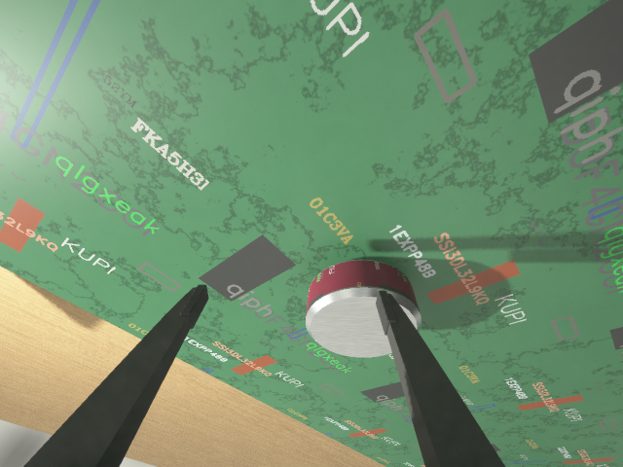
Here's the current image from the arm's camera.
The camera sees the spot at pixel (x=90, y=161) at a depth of 16 centimeters.
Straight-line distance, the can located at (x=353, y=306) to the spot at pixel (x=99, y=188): 19 centimeters.
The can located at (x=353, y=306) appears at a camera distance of 18 centimeters.
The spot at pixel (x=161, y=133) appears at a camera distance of 15 centimeters.
